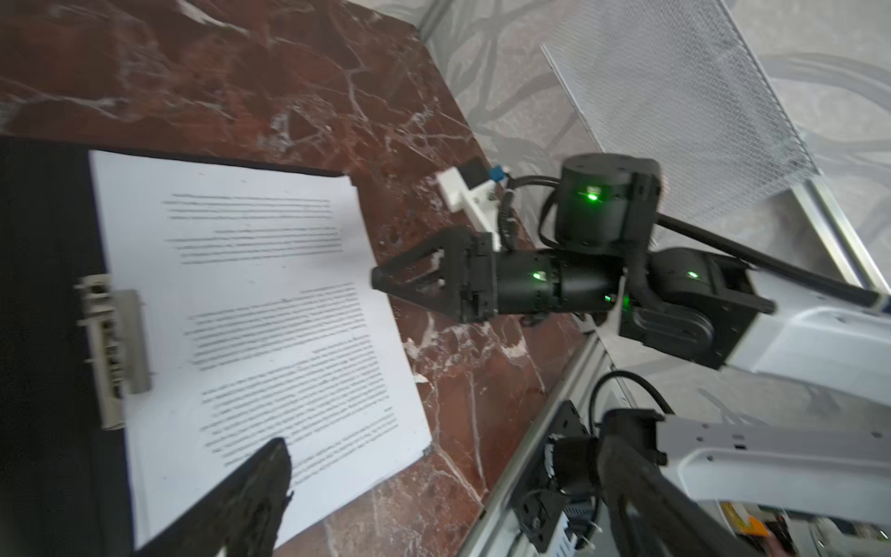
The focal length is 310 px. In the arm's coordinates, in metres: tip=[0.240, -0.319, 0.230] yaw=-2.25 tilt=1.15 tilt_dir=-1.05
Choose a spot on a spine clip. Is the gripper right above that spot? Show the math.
Spine clip: at (112, 356)
Going straight down, the gripper lands at: (263, 474)
Offset right in the image ≈ -0.110 m
Offset up in the image ≈ 0.062 m
Image right, in the arm's axes = (cos(yaw), sin(yaw)) = (cos(-2.25), sin(-2.25)) = (-0.628, -0.778)
Image up, in the arm's axes = (-sin(yaw), cos(yaw)) = (0.778, -0.628)
Move = offset right × image right + offset up × image up = -0.110 × (-0.628, -0.778) + 0.062 × (0.778, -0.628) = (0.117, 0.047) m
Target = tip + move = (0.240, -0.319) + (0.117, 0.047) = (0.357, -0.272) m
Length of the move = √(0.117² + 0.047²) = 0.126 m
Lined up (within 0.02 m)? 0.126 ≥ 0.02, so no
